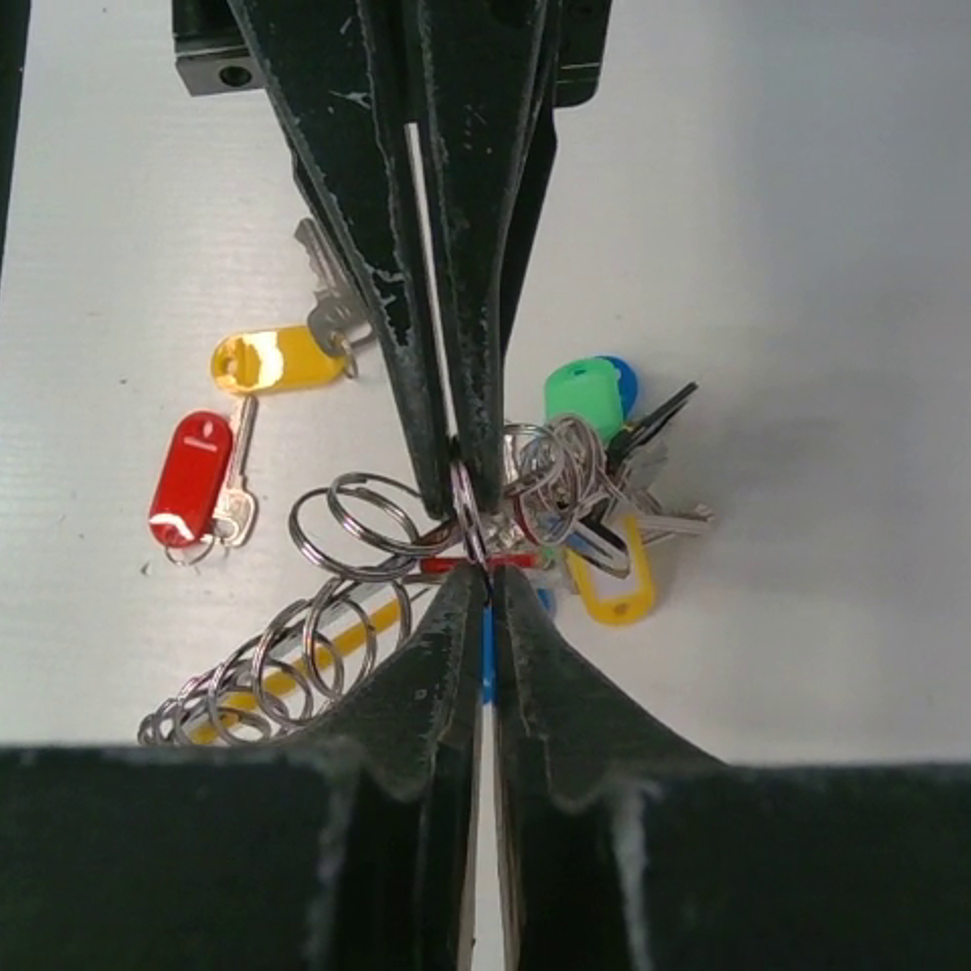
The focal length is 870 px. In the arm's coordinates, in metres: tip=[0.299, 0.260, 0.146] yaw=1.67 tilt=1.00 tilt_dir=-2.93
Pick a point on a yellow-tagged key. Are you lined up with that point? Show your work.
Yellow-tagged key: pixel (266, 359)
Going straight down, the gripper lands at: (558, 581)
Gap right in the image ≈ -0.101 m
Gap up in the image ≈ 0.076 m
Image right, in the arm's axes = (cos(yaw), sin(yaw)) = (cos(1.67), sin(1.67)) = (-0.099, 0.995)
Image up, in the arm's axes = (-sin(yaw), cos(yaw)) = (-0.995, -0.099)
Move = gap right × image right + gap up × image up = -0.101 × (-0.099, 0.995) + 0.076 × (-0.995, -0.099) = (-0.066, -0.108) m
Goal = tip + move = (0.299, 0.260) + (-0.066, -0.108) = (0.233, 0.152) m
Length of the move = √((-0.066)² + (-0.108)²) = 0.127 m
Lined up (within 0.02 m)? 0.127 ≥ 0.02, so no
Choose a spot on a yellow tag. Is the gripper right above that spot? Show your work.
Yellow tag: pixel (618, 597)
Going straight down, the gripper lands at: (558, 581)
Gap right in the image ≈ 0.020 m
Gap up in the image ≈ -0.005 m
Image right, in the arm's axes = (cos(yaw), sin(yaw)) = (cos(1.67), sin(1.67)) = (-0.099, 0.995)
Image up, in the arm's axes = (-sin(yaw), cos(yaw)) = (-0.995, -0.099)
Move = gap right × image right + gap up × image up = 0.020 × (-0.099, 0.995) + (-0.005) × (-0.995, -0.099) = (0.003, 0.020) m
Goal = tip + move = (0.299, 0.260) + (0.003, 0.020) = (0.302, 0.280) m
Length of the move = √(0.003² + 0.020²) = 0.02022 m
Lined up (within 0.02 m)? 0.02022 ≥ 0.02, so no
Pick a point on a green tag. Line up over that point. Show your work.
Green tag: pixel (581, 389)
Going straight down, the gripper lands at: (558, 581)
Gap right in the image ≈ 0.009 m
Gap up in the image ≈ 0.060 m
Image right, in the arm's axes = (cos(yaw), sin(yaw)) = (cos(1.67), sin(1.67)) = (-0.099, 0.995)
Image up, in the arm's axes = (-sin(yaw), cos(yaw)) = (-0.995, -0.099)
Move = gap right × image right + gap up × image up = 0.009 × (-0.099, 0.995) + 0.060 × (-0.995, -0.099) = (-0.061, 0.003) m
Goal = tip + move = (0.299, 0.260) + (-0.061, 0.003) = (0.238, 0.263) m
Length of the move = √((-0.061)² + 0.003²) = 0.061 m
Lined up already (within 0.02 m)? 0.061 ≥ 0.02, so no
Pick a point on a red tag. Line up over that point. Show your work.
Red tag: pixel (195, 470)
Going straight down, the gripper lands at: (558, 581)
Gap right in the image ≈ -0.126 m
Gap up in the image ≈ 0.038 m
Image right, in the arm's axes = (cos(yaw), sin(yaw)) = (cos(1.67), sin(1.67)) = (-0.099, 0.995)
Image up, in the arm's axes = (-sin(yaw), cos(yaw)) = (-0.995, -0.099)
Move = gap right × image right + gap up × image up = -0.126 × (-0.099, 0.995) + 0.038 × (-0.995, -0.099) = (-0.025, -0.129) m
Goal = tip + move = (0.299, 0.260) + (-0.025, -0.129) = (0.274, 0.131) m
Length of the move = √((-0.025)² + (-0.129)²) = 0.131 m
Lined up already (within 0.02 m)? 0.131 ≥ 0.02, so no
